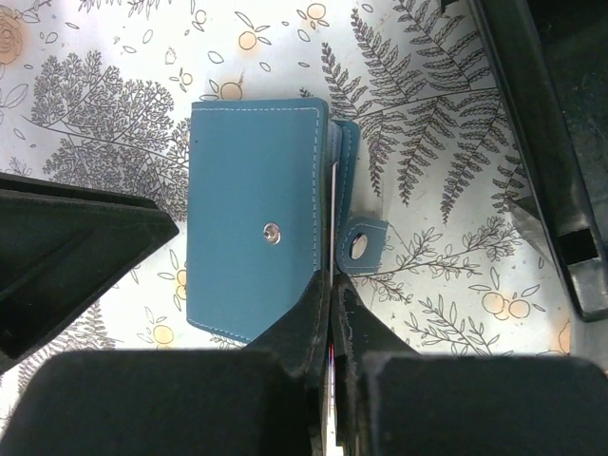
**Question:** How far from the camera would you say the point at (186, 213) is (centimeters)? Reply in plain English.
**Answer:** The point at (186, 213) is at a depth of 21.1 centimeters.

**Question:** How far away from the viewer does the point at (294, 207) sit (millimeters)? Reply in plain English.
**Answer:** The depth of the point at (294, 207) is 167 millimeters.

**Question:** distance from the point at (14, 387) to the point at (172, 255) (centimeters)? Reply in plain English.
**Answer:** The point at (14, 387) and the point at (172, 255) sit about 15.9 centimeters from each other.

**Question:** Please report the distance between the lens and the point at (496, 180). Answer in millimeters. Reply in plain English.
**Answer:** Measured from the camera, the point at (496, 180) is 160 millimeters away.

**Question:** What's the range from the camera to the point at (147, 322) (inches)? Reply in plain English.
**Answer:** Seen from the camera, the point at (147, 322) lies at a depth of 9.1 inches.

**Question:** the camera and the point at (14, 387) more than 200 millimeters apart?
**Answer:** Yes

